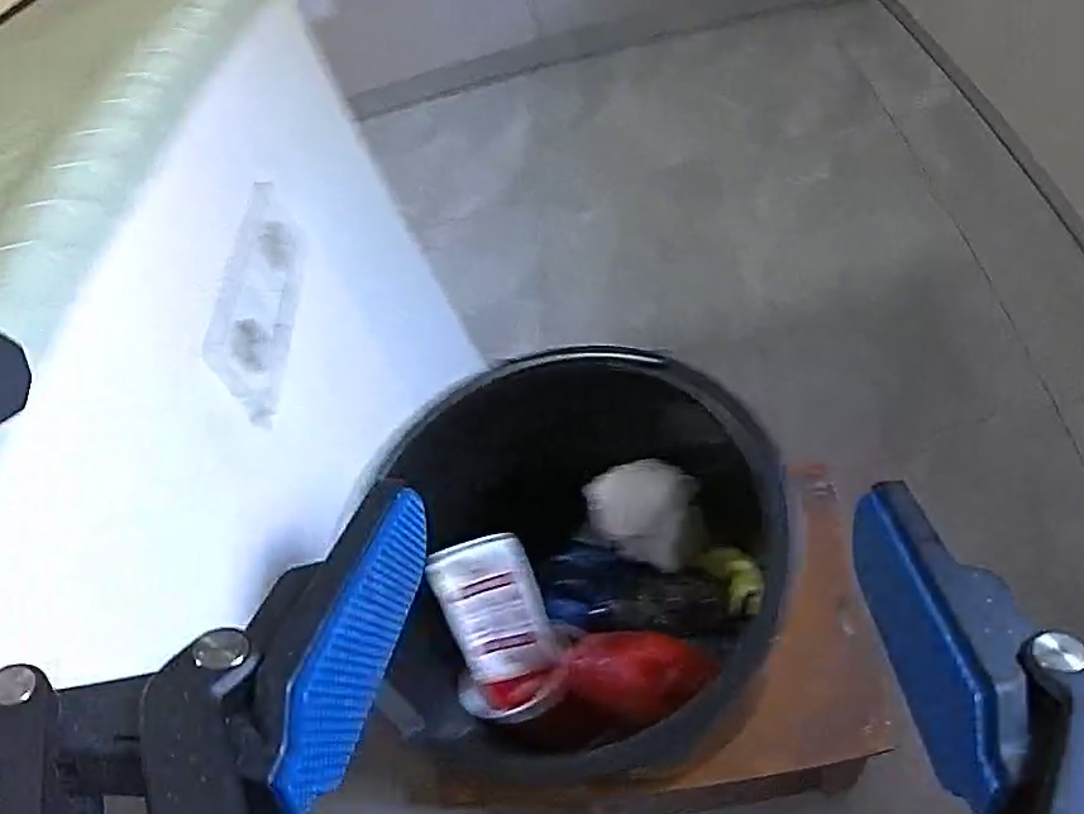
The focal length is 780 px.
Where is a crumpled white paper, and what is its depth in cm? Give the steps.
Position in the image: (641, 503)
Endpoints: (586, 515), (702, 515)
Size in pixels = 702 - 586 = 116 px
Physical size ≈ 7.0 cm
Distance from the camera = focal length × physical size / size in pixels = 780 × 7.0 / 116 = 47.1 cm
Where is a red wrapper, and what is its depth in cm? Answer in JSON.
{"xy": [641, 667], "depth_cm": 37.4}
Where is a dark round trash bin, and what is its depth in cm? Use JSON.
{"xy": [762, 471], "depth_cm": 36.4}
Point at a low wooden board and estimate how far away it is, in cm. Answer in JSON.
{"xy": [831, 737], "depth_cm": 46.7}
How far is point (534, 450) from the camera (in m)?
0.46
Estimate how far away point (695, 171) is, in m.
1.55
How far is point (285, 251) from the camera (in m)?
0.62
